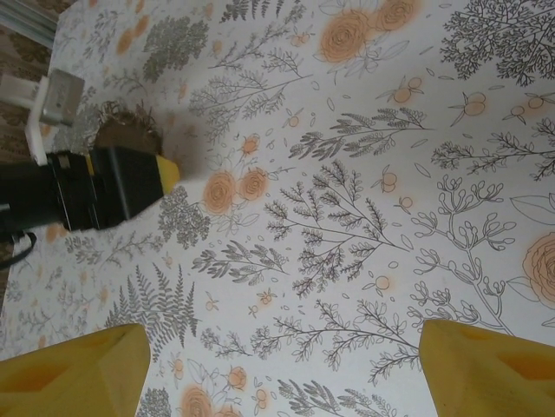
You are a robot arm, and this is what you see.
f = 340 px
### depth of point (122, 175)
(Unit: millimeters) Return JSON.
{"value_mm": 262}

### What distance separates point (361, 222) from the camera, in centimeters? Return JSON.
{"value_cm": 23.7}

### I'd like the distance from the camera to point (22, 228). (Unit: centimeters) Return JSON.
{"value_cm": 26.3}

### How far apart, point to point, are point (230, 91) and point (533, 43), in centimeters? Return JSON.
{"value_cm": 24.5}

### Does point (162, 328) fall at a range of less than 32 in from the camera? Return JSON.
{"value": true}

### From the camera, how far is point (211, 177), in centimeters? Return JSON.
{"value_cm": 33.3}

